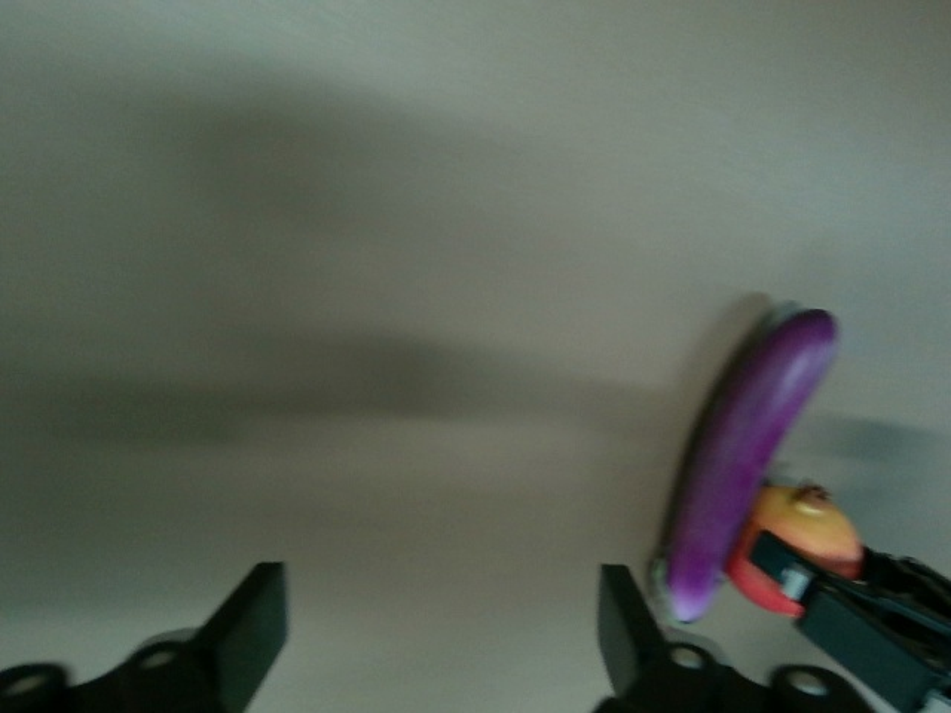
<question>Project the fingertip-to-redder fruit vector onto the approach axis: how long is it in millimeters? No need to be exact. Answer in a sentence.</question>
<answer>The approach depth from the fingertips to the redder fruit is about 174 millimeters.</answer>
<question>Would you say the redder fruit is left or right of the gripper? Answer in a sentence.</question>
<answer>To bring the tool in line with the redder fruit, nudge it right.</answer>
